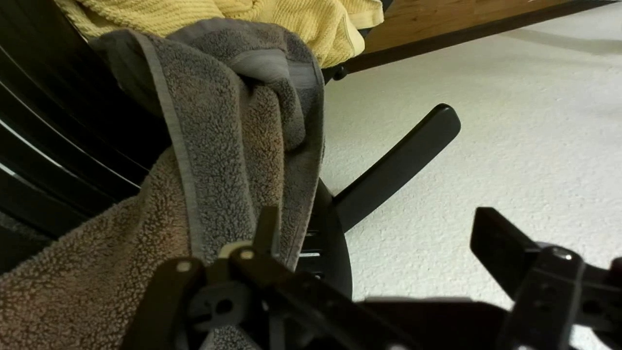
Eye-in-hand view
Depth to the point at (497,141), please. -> Depth: 26.0 inches.
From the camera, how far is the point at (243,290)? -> Approximately 4.4 inches.
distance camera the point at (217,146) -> About 9.7 inches.
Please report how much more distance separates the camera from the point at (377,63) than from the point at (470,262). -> Something like 24.1 inches.
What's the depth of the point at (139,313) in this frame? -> Roughly 3.5 inches.
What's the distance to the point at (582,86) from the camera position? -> It's about 30.1 inches away.
